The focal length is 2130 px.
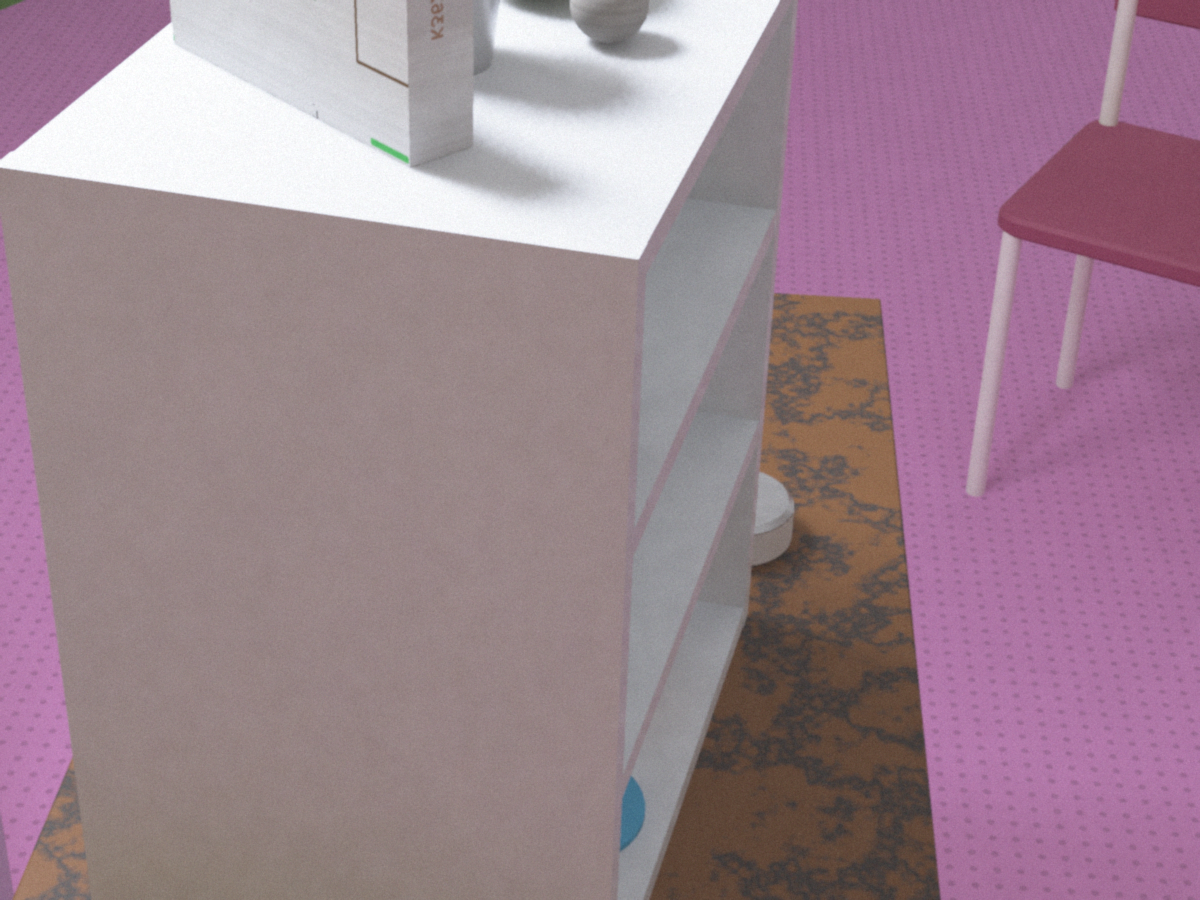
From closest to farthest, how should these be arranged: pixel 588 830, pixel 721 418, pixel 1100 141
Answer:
pixel 588 830 → pixel 721 418 → pixel 1100 141

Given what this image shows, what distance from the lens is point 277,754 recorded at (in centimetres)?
106.7

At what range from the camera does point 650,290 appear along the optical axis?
3.800 feet

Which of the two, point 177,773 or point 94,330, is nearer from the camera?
point 94,330

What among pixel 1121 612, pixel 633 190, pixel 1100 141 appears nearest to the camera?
pixel 633 190

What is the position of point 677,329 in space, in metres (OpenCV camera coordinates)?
(0.041, -0.064, 1.122)

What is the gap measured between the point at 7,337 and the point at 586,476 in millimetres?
2748

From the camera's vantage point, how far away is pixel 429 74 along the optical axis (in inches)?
36.36

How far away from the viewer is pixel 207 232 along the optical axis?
3.009 feet

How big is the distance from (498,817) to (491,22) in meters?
0.388

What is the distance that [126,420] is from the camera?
98.2 centimetres

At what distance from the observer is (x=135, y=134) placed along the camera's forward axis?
96.2cm

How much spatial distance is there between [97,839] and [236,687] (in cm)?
15.1

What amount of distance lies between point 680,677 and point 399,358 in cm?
47.2

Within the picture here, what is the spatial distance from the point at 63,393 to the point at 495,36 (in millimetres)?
270

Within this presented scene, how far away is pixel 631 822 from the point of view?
121.7cm

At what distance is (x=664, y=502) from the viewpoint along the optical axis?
124.4cm

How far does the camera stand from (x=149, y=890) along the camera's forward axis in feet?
3.752

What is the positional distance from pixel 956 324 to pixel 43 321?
9.204 feet

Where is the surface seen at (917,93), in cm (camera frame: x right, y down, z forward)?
(67.0, -75.3, 449.1)

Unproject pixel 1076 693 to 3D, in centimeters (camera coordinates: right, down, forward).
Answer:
(62.3, 31.8, 278.3)

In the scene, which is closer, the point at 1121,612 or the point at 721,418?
the point at 721,418
